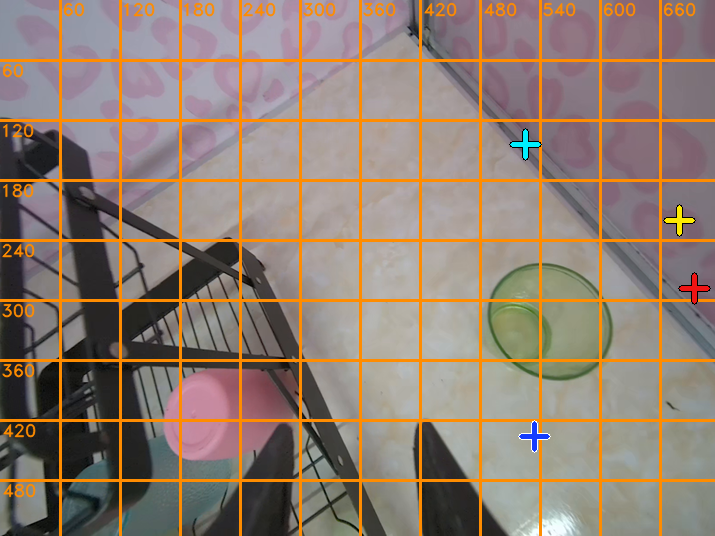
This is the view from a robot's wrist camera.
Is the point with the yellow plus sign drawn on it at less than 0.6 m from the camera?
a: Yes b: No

a

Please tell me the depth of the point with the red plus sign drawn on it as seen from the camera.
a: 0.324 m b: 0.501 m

a

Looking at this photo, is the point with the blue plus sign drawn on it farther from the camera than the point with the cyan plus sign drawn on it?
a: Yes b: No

b

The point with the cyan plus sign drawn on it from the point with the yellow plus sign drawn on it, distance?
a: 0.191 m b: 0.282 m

a

